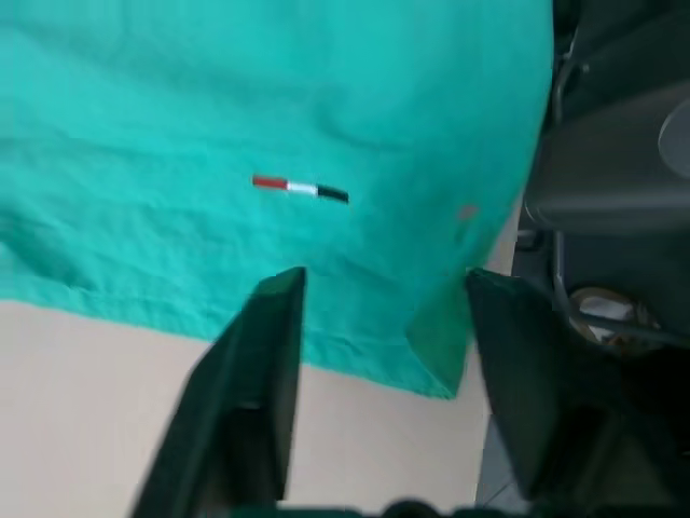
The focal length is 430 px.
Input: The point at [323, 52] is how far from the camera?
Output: 136 mm
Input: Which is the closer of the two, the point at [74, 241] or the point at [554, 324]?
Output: the point at [554, 324]
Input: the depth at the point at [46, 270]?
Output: 160 mm
